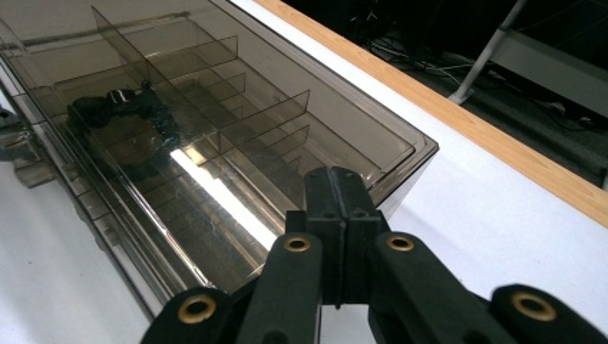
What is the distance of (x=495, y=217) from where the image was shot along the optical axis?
0.266 meters

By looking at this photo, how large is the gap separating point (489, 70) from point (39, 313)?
2.117 meters

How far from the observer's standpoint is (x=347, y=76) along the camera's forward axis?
1.216 feet

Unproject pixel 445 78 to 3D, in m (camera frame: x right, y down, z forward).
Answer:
(0.816, -0.543, 1.774)

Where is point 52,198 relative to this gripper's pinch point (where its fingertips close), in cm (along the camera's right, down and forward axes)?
(-17.9, 0.9, 9.8)

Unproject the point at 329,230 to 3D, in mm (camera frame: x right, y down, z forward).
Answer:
(7, 15, 81)

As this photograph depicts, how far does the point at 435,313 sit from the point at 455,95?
5.694ft

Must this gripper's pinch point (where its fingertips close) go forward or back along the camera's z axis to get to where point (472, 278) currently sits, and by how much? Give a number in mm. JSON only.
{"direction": "forward", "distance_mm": 112}

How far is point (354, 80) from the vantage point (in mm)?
368

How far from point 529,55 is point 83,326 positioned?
170.7 cm

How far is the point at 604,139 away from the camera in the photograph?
161.2 cm

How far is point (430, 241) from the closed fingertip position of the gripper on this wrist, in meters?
0.161

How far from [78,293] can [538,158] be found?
1.484 ft

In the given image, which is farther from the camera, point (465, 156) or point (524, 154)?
point (524, 154)

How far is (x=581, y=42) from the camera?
55.20 inches

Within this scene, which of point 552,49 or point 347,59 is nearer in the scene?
point 347,59

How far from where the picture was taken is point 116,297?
0.178m

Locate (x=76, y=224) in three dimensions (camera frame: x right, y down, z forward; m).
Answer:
(-0.147, 0.034, 0.201)

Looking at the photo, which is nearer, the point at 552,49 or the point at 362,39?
the point at 552,49

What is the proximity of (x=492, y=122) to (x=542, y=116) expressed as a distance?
0.362m

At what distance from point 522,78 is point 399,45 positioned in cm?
72.2

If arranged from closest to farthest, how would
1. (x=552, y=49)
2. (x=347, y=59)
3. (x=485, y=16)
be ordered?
1. (x=347, y=59)
2. (x=552, y=49)
3. (x=485, y=16)

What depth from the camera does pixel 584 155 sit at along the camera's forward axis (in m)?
1.490

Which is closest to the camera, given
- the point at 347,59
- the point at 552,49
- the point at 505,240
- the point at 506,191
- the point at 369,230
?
the point at 369,230

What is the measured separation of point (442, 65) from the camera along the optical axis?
5.890 feet

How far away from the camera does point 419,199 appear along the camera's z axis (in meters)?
0.264

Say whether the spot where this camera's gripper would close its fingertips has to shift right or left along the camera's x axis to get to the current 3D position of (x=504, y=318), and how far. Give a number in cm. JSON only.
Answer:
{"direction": "right", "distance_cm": 2.5}
